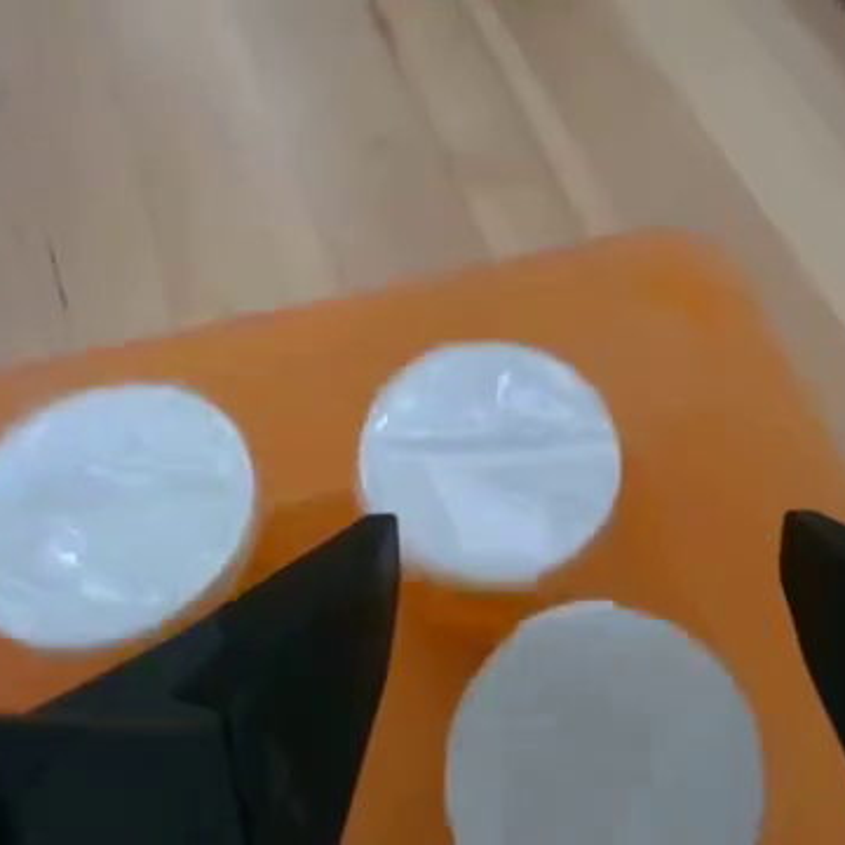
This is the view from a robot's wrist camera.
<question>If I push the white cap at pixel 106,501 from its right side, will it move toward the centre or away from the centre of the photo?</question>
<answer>Away from the centre</answer>
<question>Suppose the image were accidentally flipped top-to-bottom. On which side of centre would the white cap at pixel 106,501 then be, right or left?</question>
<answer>Left</answer>
